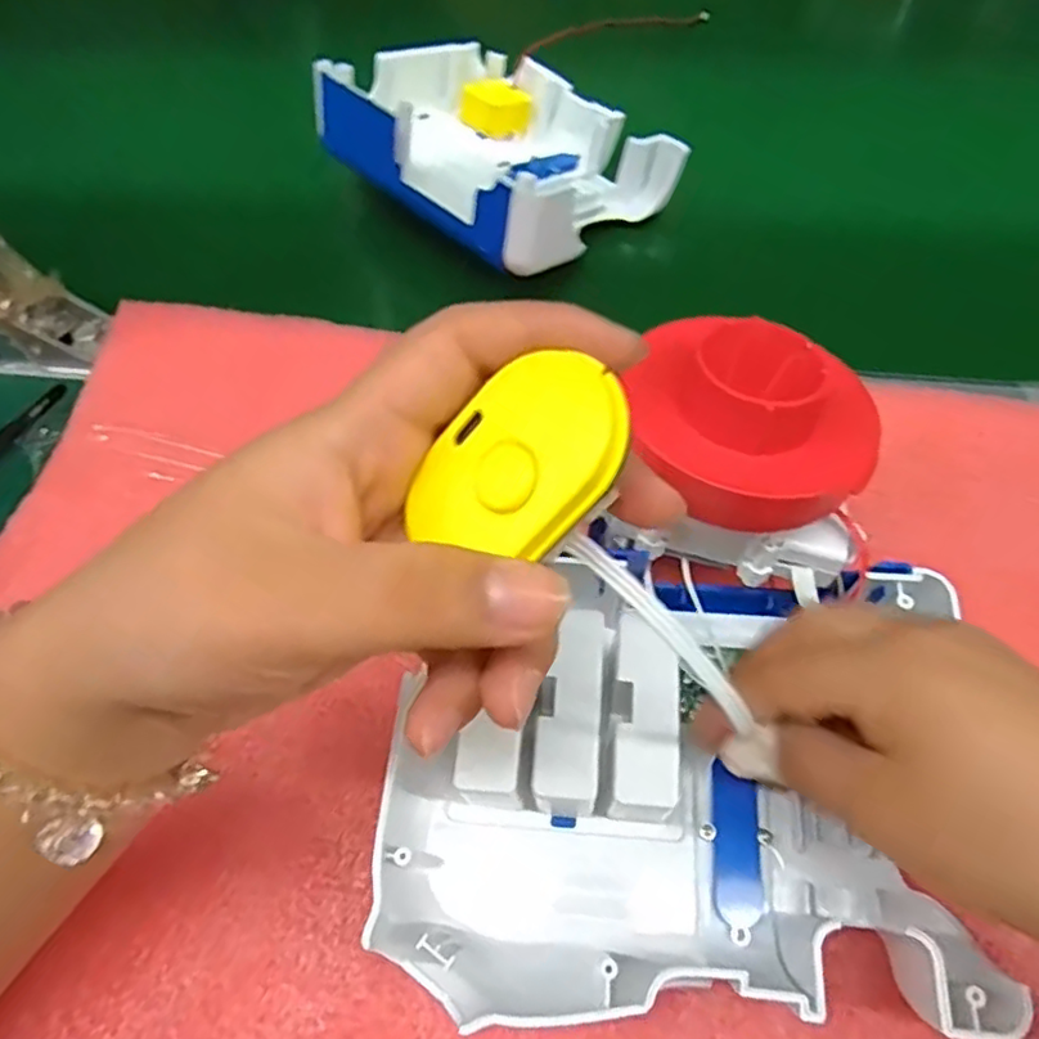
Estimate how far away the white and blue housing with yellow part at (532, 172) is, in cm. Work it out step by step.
Edges: (322, 59), (615, 222)
Real span: about 20.0 cm
Apparent span = sqrt((615 - 322)^2 + (222 - 59)^2) = 335 px
Focal length: about 730 px
Distance from the camera = focal length * real span / apparent span = 730 * 20.0 / 335 = 43.6 cm
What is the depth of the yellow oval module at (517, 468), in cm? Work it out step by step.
Edges: (581, 352), (418, 543)
Real span: about 5.1 cm
Apparent span = sqrt((581 - 418)^2 + (543 - 352)^2) = 251 px
Distance from the camera = focal length * real span / apparent span = 730 * 5.1 / 251 = 14.8 cm
